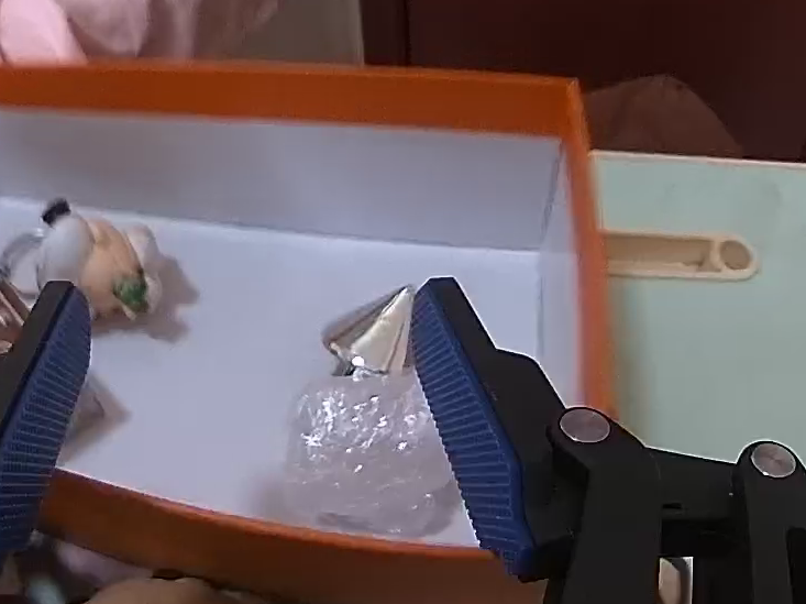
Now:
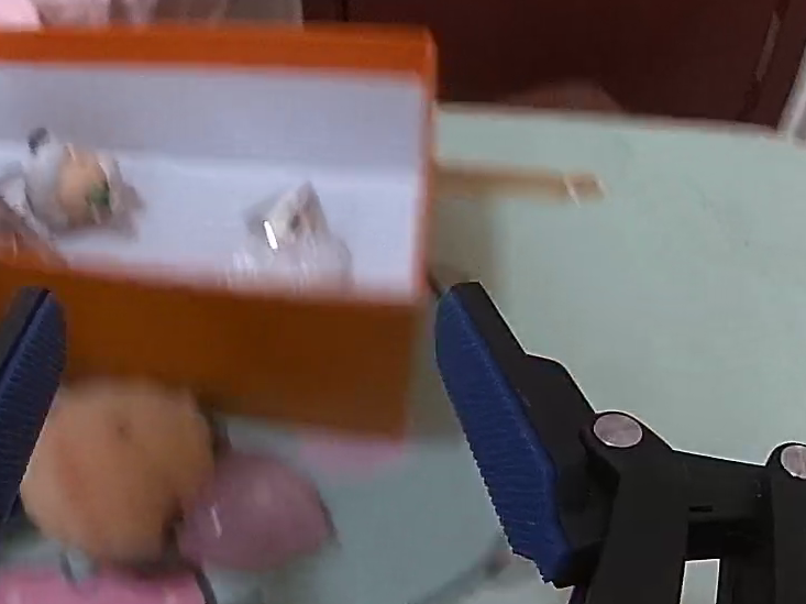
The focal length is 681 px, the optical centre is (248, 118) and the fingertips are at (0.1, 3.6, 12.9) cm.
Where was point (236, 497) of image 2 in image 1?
out of view
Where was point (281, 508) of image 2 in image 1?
out of view
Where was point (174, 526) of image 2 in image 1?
out of view
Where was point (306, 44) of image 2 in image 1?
[408, 87]
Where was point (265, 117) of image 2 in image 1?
[357, 180]
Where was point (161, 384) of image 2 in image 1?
[216, 582]
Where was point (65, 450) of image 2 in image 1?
out of view
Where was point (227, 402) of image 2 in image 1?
[303, 598]
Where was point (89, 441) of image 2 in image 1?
out of view
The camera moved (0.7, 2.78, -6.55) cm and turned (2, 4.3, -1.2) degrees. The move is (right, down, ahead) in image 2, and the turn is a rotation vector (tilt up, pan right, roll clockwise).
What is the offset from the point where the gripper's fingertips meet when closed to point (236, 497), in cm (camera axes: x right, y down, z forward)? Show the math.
In image 1: out of view, so can't triangulate
Estimated depth ~ 15.3 cm
Right of the camera ~ -0.3 cm
Down from the camera ~ 9.6 cm
From the fingertips = (right, down, depth) - fingertips = (-0.3, 9.6, 15.3) - (0.1, 3.6, 12.9) = (-0.4, 6.0, 2.4) cm
Between the fingers? no
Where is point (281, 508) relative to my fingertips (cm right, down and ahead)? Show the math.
In image 1: out of view, so can't triangulate
Estimated depth ~ 15.3 cm
Right of the camera ~ 0.8 cm
Down from the camera ~ 9.9 cm
From the fingertips = (right, down, depth) - fingertips = (0.8, 9.9, 15.3) - (0.1, 3.6, 12.9) = (0.7, 6.3, 2.4) cm
Between the fingers? no
